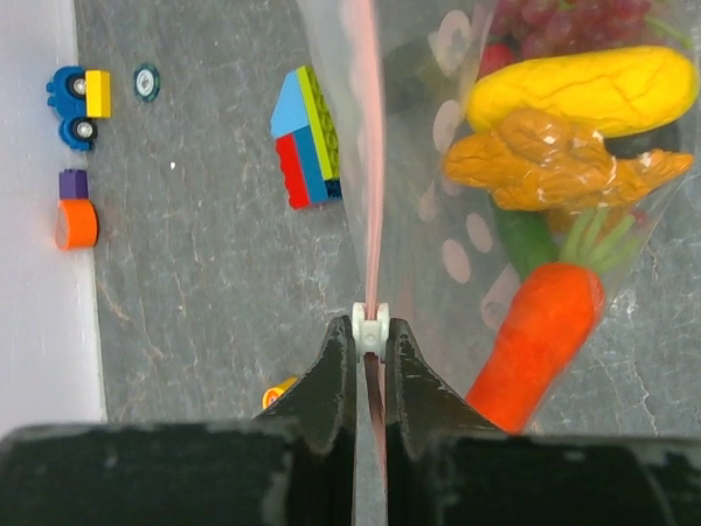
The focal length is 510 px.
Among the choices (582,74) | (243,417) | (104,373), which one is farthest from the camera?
(104,373)

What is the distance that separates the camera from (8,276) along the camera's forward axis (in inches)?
23.61

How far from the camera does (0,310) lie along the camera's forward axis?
0.60 meters

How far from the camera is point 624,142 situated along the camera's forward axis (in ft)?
0.87

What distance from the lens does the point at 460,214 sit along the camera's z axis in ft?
0.96

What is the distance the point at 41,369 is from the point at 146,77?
1.240ft

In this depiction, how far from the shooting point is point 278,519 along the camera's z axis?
0.03m

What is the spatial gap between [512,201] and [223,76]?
0.34m

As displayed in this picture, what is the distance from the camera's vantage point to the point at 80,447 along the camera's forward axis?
0.03 metres

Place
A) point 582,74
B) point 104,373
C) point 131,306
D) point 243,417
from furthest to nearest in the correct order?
point 104,373 > point 131,306 > point 243,417 > point 582,74

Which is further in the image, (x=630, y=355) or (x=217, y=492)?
(x=630, y=355)

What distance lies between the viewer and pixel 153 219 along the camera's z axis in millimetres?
582

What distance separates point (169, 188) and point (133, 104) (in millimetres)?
105

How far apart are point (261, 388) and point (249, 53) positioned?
0.34 metres

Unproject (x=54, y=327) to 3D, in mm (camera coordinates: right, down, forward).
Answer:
(-368, 81, 649)

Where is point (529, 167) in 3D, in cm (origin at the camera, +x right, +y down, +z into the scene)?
(9.7, -5.2, 26.8)

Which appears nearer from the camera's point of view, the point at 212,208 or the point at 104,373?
the point at 212,208

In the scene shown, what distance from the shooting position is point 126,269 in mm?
619

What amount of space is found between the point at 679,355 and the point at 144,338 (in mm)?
555

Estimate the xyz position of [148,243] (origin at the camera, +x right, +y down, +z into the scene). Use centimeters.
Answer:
(-23.0, -2.2, 59.3)

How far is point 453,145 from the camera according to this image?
28.5 cm

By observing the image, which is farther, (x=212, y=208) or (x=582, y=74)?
(x=212, y=208)

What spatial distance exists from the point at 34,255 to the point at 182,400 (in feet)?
0.82
